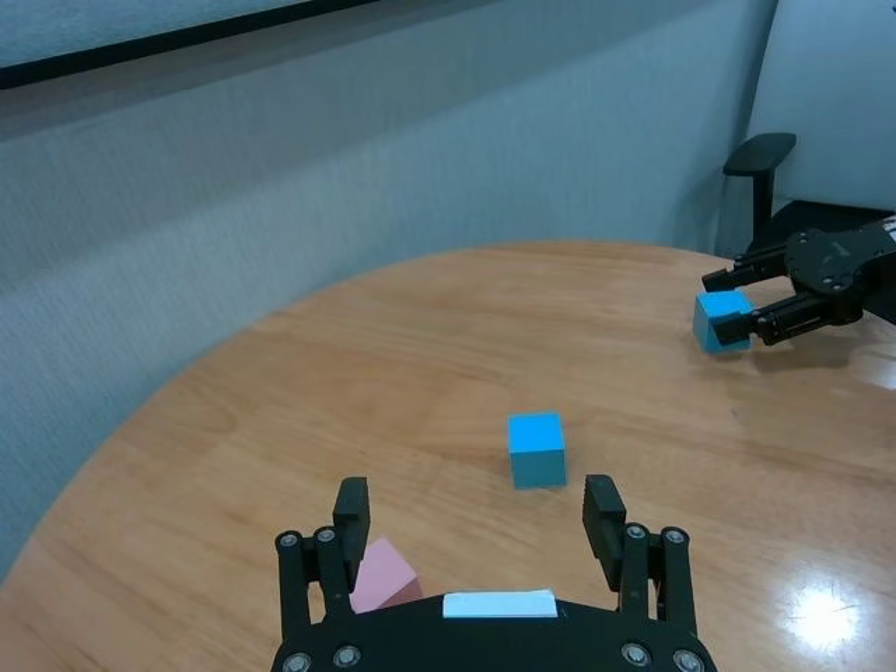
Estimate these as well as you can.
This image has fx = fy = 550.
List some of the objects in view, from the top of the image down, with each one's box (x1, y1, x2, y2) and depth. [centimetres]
black office chair: [724, 133, 896, 325]; 106.6 cm
pink block: [350, 538, 423, 613]; 25.0 cm

